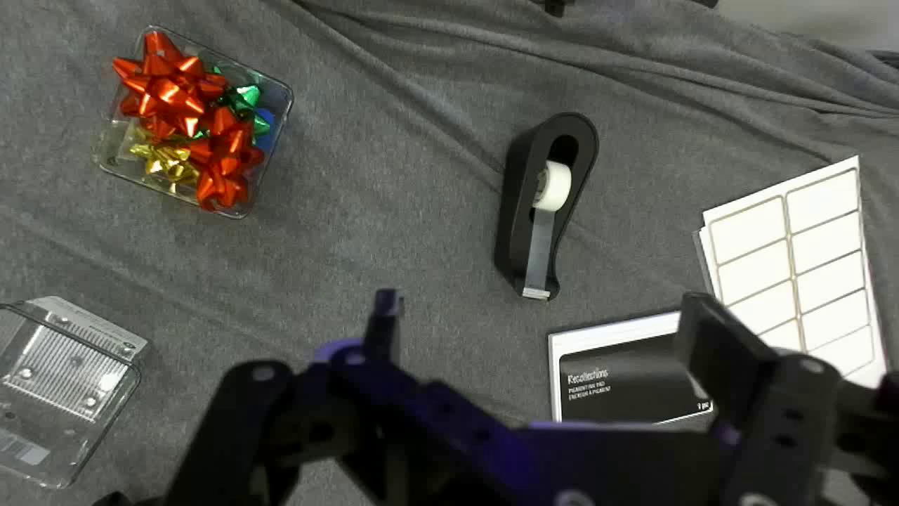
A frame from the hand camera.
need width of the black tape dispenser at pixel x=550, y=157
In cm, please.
6.7
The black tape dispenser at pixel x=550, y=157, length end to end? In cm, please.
16.5
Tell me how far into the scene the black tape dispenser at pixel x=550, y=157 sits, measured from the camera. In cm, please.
47.3
